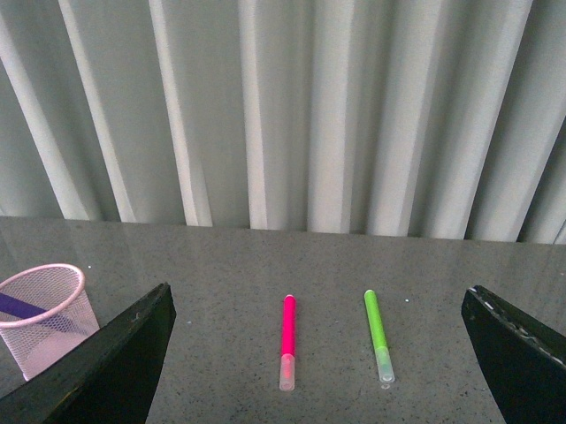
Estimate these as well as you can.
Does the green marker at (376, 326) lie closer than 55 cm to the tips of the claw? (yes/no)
yes
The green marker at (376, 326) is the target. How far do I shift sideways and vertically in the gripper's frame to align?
10.4 cm to the right; 26.1 cm down
